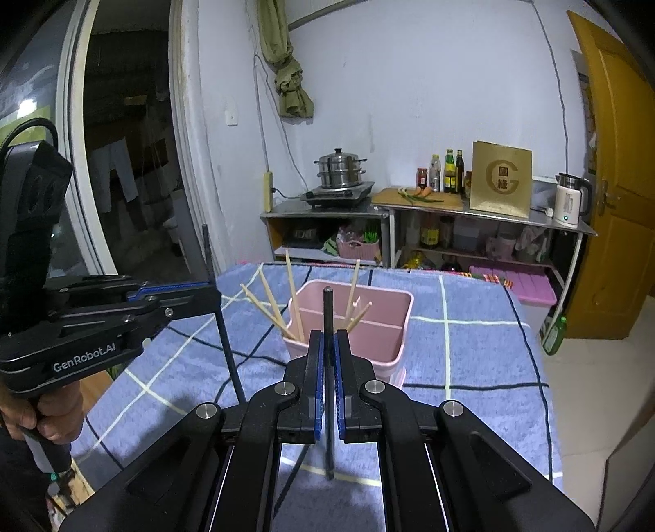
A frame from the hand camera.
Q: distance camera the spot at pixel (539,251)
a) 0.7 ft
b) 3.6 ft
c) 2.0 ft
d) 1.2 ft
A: b)
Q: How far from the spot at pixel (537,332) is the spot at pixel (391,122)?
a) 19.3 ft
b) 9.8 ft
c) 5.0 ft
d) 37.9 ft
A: c)
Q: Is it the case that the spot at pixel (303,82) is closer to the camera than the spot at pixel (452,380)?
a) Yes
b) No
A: b)
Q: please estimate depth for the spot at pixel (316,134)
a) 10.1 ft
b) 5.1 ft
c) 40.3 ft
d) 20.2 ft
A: b)
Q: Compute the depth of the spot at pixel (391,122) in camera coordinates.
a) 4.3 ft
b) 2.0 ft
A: a)
